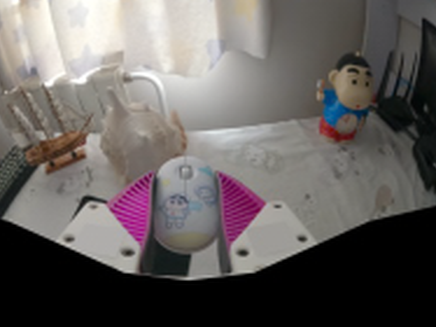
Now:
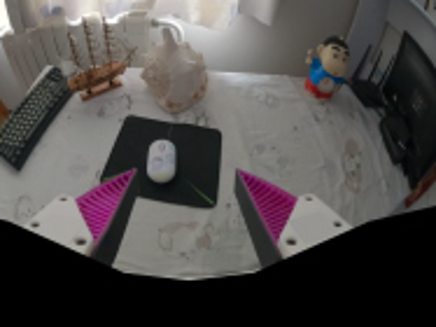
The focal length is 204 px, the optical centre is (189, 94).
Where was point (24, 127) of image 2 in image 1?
out of view
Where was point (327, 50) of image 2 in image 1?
[342, 75]
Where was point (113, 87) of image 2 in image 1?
[76, 159]
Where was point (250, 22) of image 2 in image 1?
[241, 58]
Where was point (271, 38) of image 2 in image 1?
[272, 73]
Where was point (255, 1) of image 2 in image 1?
[241, 31]
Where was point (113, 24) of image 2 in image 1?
[80, 85]
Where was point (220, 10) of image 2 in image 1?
[193, 51]
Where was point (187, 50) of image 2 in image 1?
[145, 113]
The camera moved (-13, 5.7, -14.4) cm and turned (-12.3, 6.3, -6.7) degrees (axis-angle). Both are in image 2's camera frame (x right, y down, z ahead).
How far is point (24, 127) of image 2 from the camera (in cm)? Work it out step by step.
Match in image 1: out of view, so can't triangulate
Estimated depth ~ 39.5 cm
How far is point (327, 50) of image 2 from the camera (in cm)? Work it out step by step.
Match in image 1: (342, 75)
Lens distortion: too large to triangulate
Estimated depth ~ 52.4 cm
